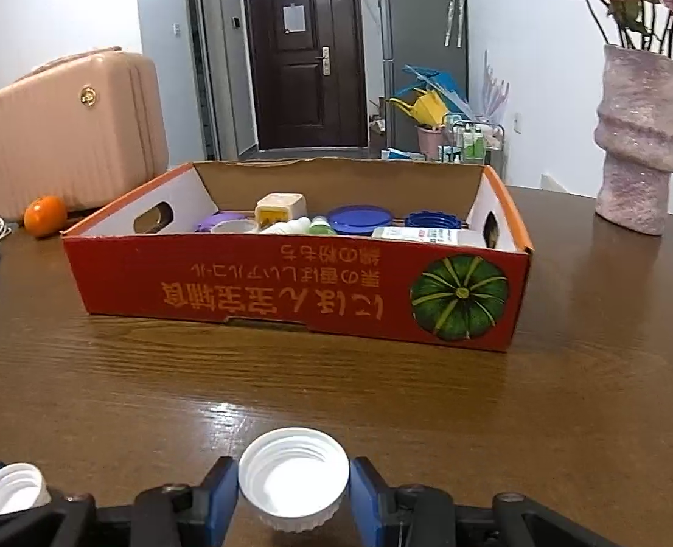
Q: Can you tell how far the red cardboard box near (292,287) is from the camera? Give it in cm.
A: Somewhere near 28 cm.
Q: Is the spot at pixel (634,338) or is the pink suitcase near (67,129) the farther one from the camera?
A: The pink suitcase near (67,129) is more distant.
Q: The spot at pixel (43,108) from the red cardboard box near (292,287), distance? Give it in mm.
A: Around 522 mm, point to point.
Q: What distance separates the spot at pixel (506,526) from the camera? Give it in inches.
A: Maybe 3 in.
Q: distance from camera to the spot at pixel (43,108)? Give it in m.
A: Roughly 0.52 m.
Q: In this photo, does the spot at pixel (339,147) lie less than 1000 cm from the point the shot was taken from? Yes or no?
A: yes
